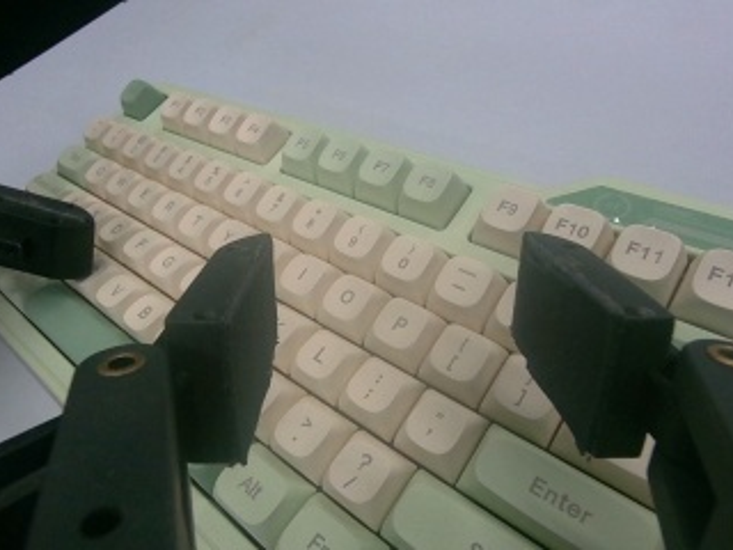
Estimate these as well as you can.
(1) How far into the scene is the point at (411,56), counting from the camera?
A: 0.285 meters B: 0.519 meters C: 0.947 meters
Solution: A
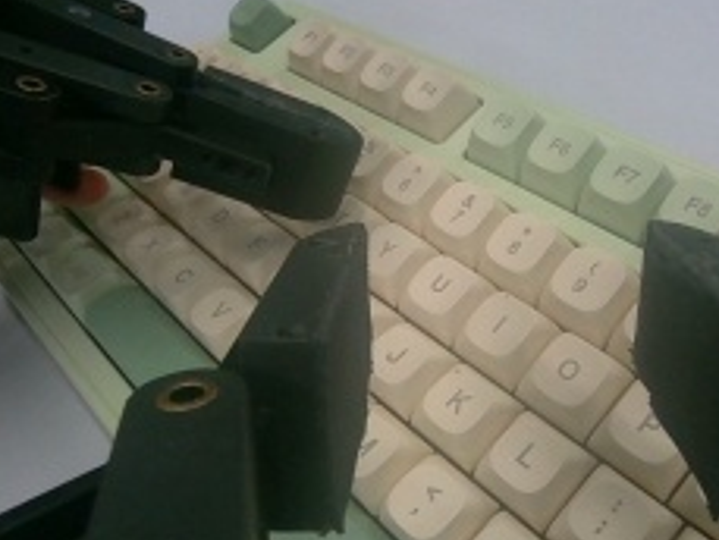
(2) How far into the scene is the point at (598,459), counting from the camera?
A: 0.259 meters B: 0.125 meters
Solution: B
